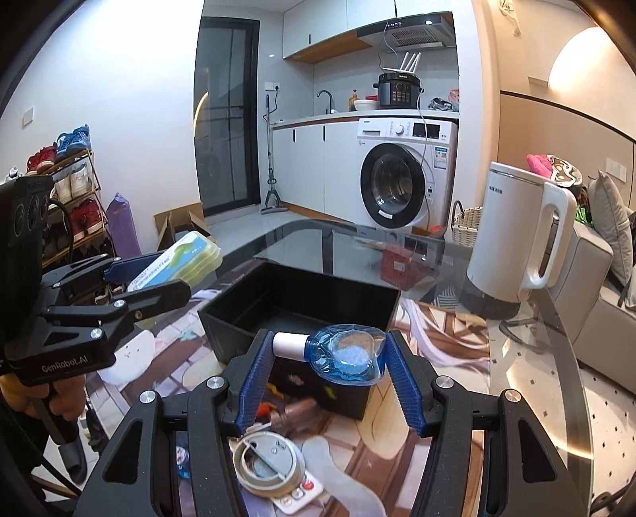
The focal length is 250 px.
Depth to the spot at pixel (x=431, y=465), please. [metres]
0.043 m
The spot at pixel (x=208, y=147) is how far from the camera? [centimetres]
180.0 cm
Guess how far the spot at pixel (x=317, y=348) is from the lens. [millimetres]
109 mm
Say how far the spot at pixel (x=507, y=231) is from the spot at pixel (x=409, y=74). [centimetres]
134.1 cm
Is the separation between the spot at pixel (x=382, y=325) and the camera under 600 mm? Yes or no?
yes
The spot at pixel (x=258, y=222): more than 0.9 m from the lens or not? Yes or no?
yes
